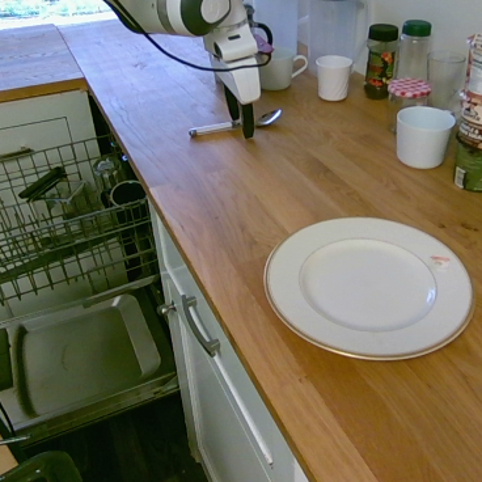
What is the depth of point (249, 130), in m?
0.973
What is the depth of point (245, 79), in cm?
86.2
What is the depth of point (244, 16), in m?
0.873
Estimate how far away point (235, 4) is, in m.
0.847
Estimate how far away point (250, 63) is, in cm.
85.9
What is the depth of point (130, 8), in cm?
79.8
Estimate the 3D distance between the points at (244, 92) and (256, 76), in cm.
3.4
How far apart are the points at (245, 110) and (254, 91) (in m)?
0.068
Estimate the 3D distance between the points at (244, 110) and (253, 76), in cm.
8.8
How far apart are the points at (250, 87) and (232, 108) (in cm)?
17.1
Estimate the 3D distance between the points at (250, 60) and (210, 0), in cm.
12.5
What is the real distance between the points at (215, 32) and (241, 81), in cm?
9.6
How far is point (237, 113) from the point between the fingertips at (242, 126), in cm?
4.1
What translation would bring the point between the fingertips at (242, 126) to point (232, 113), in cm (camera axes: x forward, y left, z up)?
2.0, 2.3, 3.0
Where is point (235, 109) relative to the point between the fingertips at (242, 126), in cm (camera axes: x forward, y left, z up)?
1.7, 1.8, 3.8
